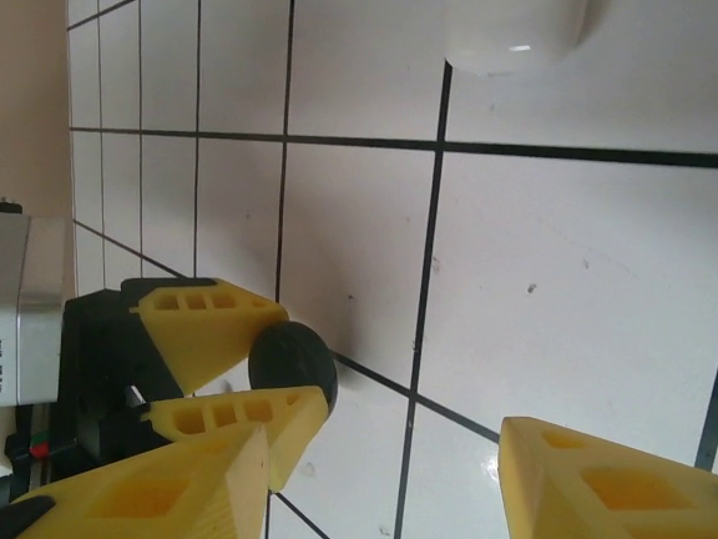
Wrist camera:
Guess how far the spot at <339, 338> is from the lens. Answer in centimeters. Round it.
23 cm

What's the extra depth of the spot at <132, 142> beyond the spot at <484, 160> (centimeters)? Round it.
24 cm

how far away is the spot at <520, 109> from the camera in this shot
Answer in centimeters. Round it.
16 cm

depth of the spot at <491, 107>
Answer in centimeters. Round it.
16 cm

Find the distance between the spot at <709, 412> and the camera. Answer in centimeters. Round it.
13 cm

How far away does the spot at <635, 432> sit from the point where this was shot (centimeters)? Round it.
14 cm

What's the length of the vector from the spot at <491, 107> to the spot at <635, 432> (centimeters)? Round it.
11 cm

